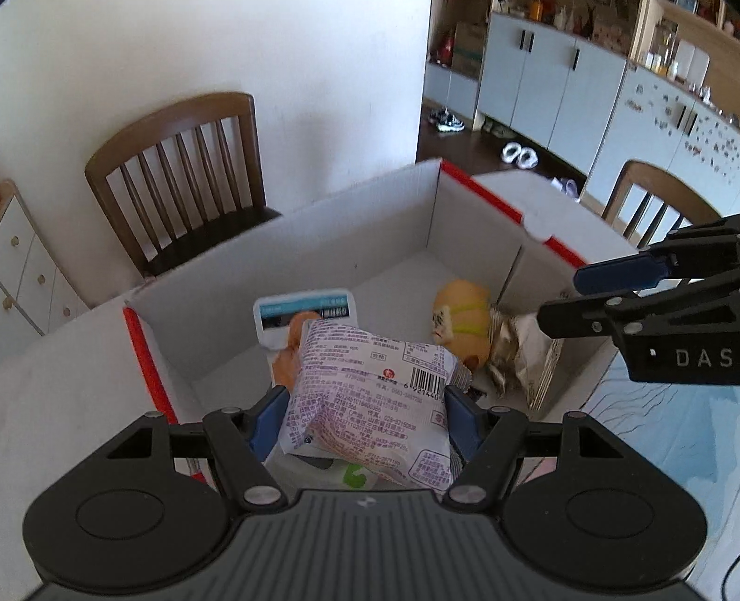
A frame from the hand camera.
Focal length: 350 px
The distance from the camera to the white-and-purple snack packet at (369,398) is 128 millimetres.
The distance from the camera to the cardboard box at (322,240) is 264 millimetres.
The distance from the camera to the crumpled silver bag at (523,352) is 243 millimetres.
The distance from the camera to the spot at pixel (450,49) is 2118 millimetres.
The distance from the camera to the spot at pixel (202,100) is 677 millimetres.
